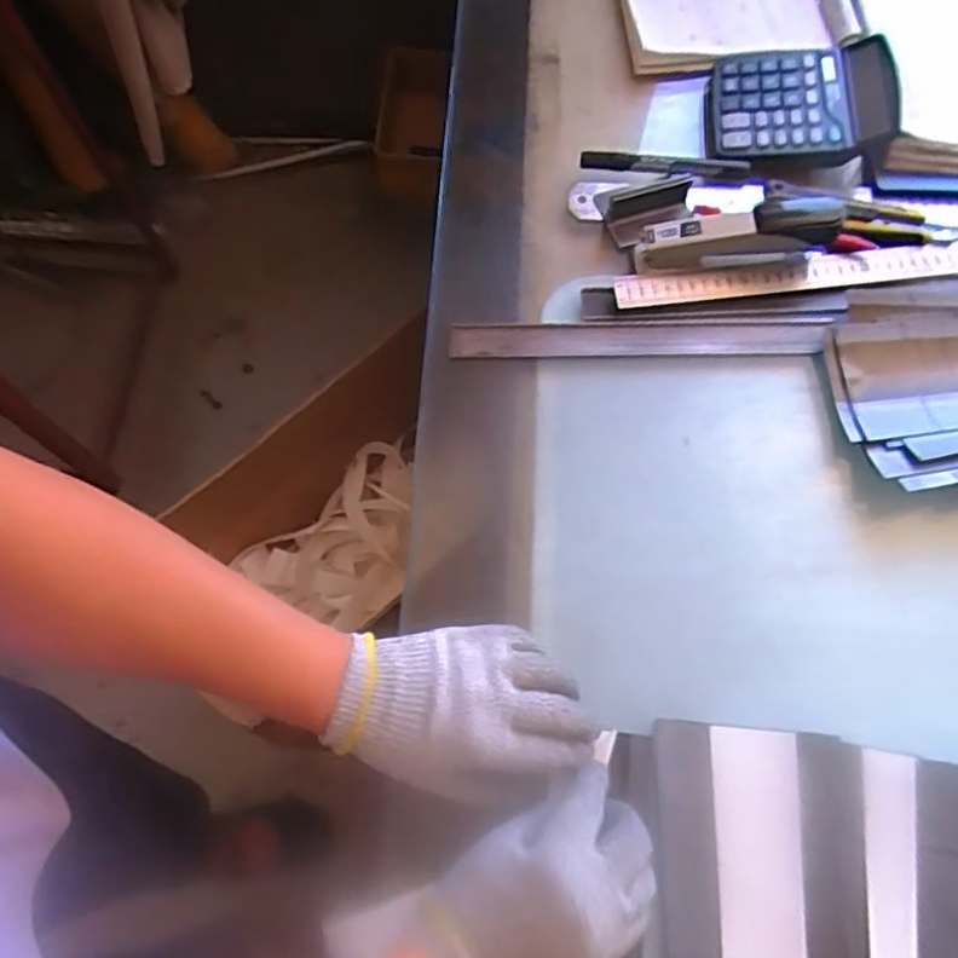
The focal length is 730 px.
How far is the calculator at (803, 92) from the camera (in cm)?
64.2
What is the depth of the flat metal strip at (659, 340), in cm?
57.3
